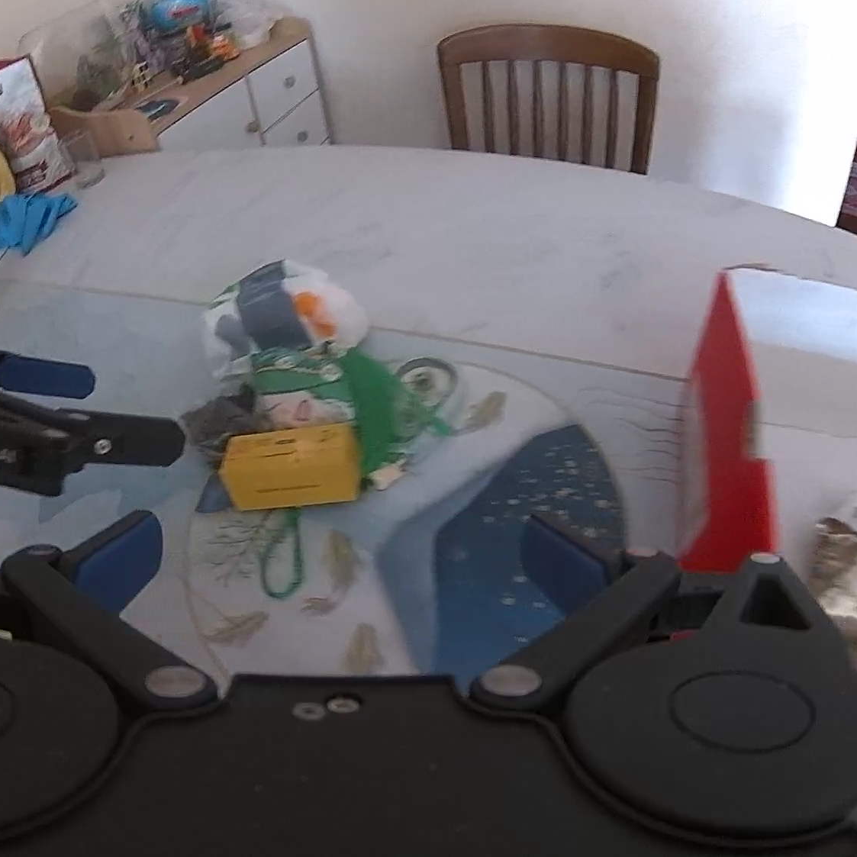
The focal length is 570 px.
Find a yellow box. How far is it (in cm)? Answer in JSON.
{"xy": [293, 468], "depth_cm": 29.9}
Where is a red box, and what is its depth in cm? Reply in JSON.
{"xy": [732, 430], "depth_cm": 20.7}
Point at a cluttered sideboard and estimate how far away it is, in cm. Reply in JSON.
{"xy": [223, 77], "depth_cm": 97.2}
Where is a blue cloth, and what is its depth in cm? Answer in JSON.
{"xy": [26, 220], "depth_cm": 65.2}
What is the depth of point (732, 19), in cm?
76.6
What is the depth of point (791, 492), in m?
0.257
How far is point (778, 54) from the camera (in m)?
0.765
